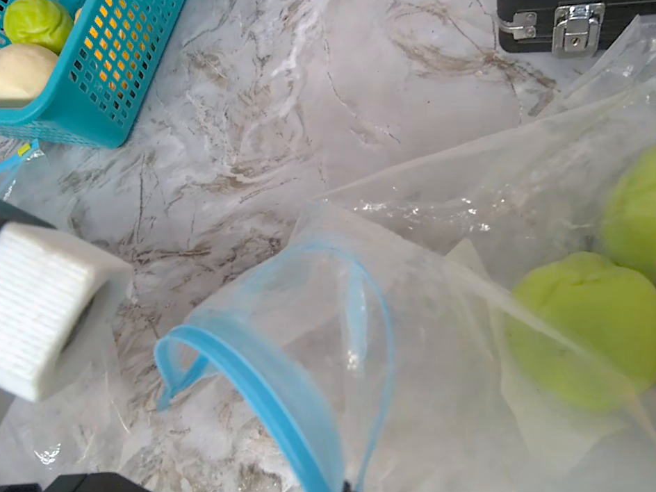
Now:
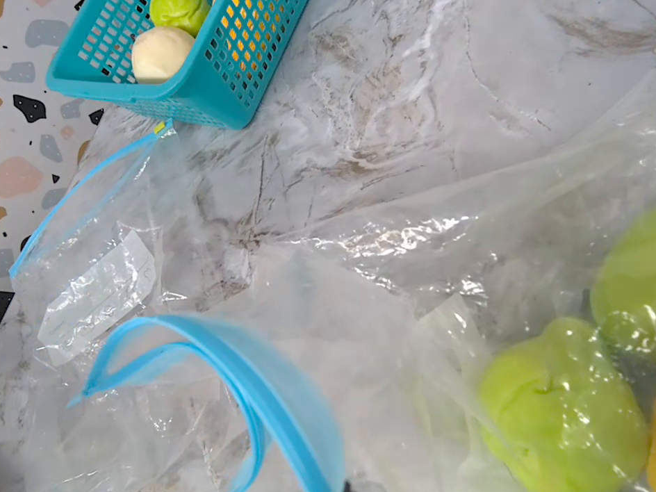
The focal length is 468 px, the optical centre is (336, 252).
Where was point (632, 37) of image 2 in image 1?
[459, 62]
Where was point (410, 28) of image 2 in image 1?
[276, 49]
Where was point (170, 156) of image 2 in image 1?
[39, 178]
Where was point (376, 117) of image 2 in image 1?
[251, 134]
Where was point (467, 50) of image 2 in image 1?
[328, 70]
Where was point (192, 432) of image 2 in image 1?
[84, 460]
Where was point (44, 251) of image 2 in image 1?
out of view
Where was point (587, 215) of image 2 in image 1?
[432, 215]
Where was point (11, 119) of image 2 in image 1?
out of view
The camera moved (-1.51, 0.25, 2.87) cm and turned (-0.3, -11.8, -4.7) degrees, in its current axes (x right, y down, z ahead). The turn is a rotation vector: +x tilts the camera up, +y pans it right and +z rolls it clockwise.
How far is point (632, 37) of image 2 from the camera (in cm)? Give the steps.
Match in image 1: (459, 62)
Lens distortion: small, but non-square pixels can throw off triangulation
Depth by eye ≈ 30.8 cm
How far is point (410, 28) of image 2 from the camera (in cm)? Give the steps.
Match in image 1: (276, 49)
Lens distortion: small, but non-square pixels can throw off triangulation
Depth by eye ≈ 41.2 cm
